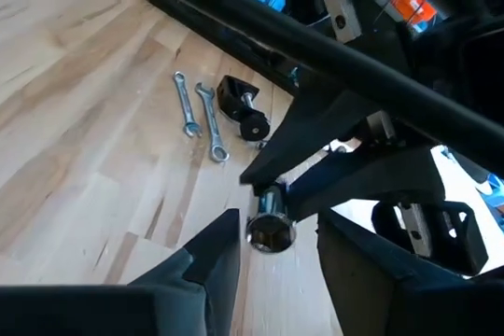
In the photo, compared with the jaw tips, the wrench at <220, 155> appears higher.
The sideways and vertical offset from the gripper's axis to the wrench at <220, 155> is 0.049 metres left and 0.056 metres down.
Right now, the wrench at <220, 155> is 0.260 metres from the gripper tips.
